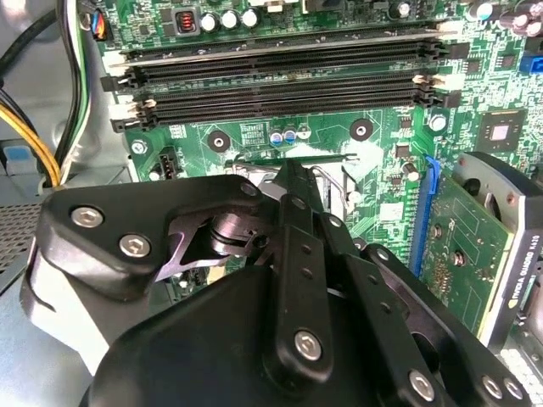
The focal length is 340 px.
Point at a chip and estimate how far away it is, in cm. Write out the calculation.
Location: (501, 129)
Edges: (479, 131), (521, 131)
Size in the image = 521 - 479 = 42 px
Physical size ≈ 2.1 cm
Distance from the camera = focal length * physical size / size in the image = 340 * 2.1 / 42 = 17.0 cm
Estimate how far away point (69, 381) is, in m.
0.13
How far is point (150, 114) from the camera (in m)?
0.17
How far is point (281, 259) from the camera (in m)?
0.09
